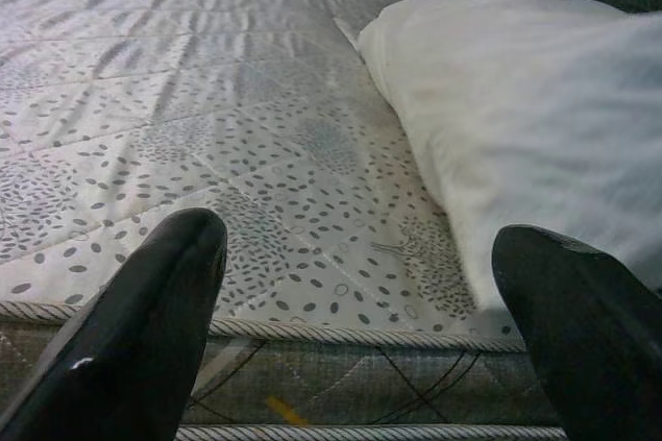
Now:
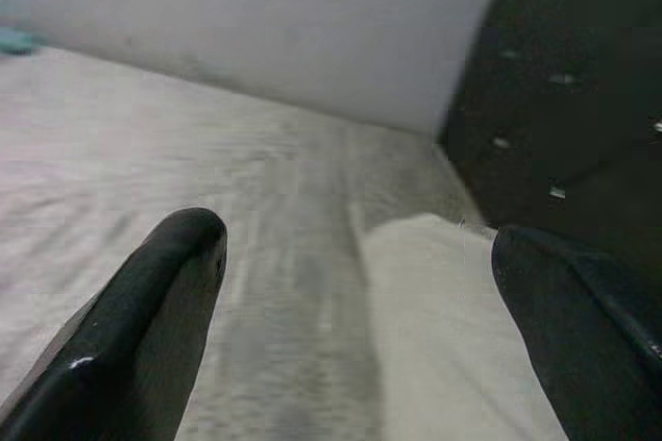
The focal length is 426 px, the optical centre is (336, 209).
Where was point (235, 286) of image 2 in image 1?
[235, 48]
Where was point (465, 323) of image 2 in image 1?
[484, 10]
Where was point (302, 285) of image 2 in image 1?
[303, 56]
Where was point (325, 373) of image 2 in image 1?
[342, 108]
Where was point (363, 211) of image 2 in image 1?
[350, 22]
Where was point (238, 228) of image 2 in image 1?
[228, 17]
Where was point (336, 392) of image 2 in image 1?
[354, 118]
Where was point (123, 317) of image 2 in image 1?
on the gripper
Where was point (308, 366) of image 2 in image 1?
[322, 101]
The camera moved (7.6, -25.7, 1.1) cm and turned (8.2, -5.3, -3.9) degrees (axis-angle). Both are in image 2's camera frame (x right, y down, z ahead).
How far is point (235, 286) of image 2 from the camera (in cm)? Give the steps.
In image 1: (235, 48)
Lens distortion: small
Without the rotation = (235, 48) rotated by (-8.2, 5.3, 3.9) degrees = (288, 112)
Disparity in y = 112 - 286 = -174 px
Pixels from centre = 112 - 209 = -97 px
Depth = (focal length × move down - pixels from centre × move ahead) / disparity = (426 × (-25.7) - (-97) × 1.1) / (-174) = (-10948.2 - (-106.7)) / (-174) = -10841.5 / (-174) = 62.3 cm
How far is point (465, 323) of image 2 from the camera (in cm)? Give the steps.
In image 1: (484, 10)
Lens distortion: small
Without the rotation = (484, 10) rotated by (-8.2, 5.3, 3.9) degrees = (532, 86)
Disparity in y = 86 - 323 = -237 px
Pixels from centre = 86 - 209 = -123 px
Depth = (focal length × move down - pixels from centre × move ahead) / disparity = (426 × (-25.7) - (-123) × 1.1) / (-237) = (-10948.2 - (-135.3)) / (-237) = -10812.9 / (-237) = 45.6 cm
